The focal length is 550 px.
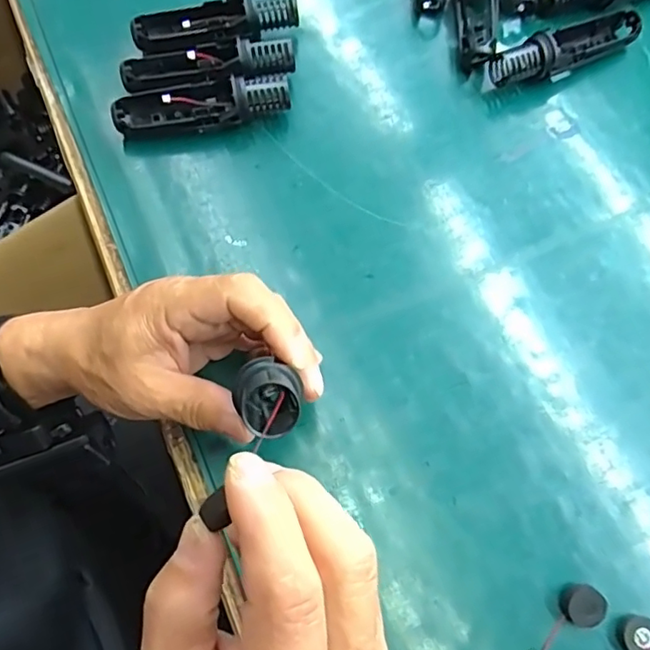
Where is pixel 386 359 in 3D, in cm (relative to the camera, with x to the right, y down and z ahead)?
(3.9, 2.2, 34.8)

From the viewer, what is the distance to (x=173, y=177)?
384 millimetres

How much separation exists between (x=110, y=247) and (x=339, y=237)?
155 millimetres

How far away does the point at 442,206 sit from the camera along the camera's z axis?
1.264 ft

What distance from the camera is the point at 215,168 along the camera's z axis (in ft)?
1.302

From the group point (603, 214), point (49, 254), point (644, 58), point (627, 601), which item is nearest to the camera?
point (627, 601)

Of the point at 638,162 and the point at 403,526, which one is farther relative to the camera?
the point at 638,162

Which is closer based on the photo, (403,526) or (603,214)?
(403,526)

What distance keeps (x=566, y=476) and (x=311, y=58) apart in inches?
13.60

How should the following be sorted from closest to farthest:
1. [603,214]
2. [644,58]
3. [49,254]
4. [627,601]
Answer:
[627,601] → [603,214] → [644,58] → [49,254]

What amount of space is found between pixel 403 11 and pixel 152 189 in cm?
24.8

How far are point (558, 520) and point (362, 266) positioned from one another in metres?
0.194

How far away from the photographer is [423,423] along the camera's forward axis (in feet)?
1.093

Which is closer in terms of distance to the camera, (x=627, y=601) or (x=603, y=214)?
(x=627, y=601)

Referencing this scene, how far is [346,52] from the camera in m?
0.434

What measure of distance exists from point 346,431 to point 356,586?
0.162 meters

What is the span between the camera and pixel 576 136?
0.409 m

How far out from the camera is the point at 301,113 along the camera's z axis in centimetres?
41.1

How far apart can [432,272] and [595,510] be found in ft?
0.568

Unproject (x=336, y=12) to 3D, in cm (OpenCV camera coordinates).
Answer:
(0.9, -24.6, 44.4)

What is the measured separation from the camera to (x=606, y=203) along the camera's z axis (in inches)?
15.38

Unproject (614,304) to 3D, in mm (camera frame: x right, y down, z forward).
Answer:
(188, -13, 363)

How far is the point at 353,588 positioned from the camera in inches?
6.75
